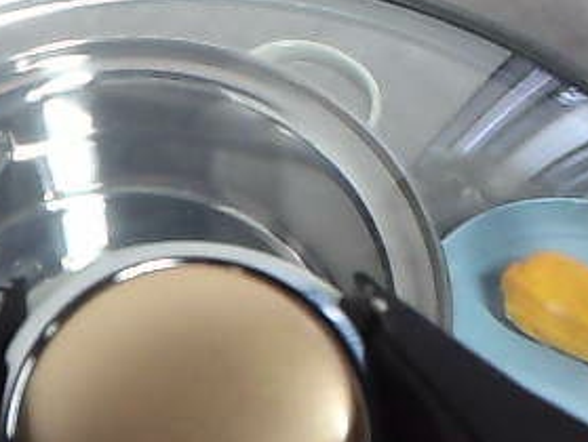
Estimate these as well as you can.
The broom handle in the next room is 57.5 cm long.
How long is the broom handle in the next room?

57.5 cm

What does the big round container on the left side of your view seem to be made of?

Shiny metal

How far away from the viewer does the pot seen at (108, 175) sit? Roughly is fine. Spell it out.

nineteen centimetres

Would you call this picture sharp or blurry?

Blurry

Distance of point (216, 264) from the lens? Roughly is fine. Spell it out.

eleven centimetres

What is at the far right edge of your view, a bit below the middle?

It is a yellow-orange object sitting on a blue dish.

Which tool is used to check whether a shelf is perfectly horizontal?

A spirit level

